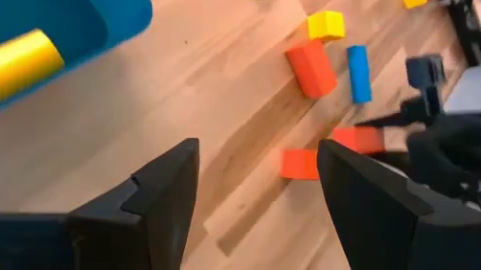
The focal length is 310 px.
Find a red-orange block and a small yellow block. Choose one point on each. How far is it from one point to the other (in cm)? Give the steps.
Red-orange block: pixel (307, 56), depth ≈ 33.5 cm
Small yellow block: pixel (326, 21), depth ≈ 35.8 cm
Difference across the image ≈ 5.1 cm
Depth difference = 35.8 - 33.5 = 2.3 cm
Straight-line distance = √(difference across the image² + depth difference²) = √(5.1² + 2.3²) = 5.6 cm
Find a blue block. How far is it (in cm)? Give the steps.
Location: (355, 51)
Opposite edges: (355, 45), (363, 103)
Apparent size = √((363 - 355)² + (103 - 45)²) = 59 px
Real size ≈ 7.7 cm
Depth = focal length · real size / apparent size = 310 · 7.7 / 59 = 40.5 cm
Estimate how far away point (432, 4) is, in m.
0.582
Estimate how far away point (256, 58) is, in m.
0.331
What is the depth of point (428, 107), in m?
0.309
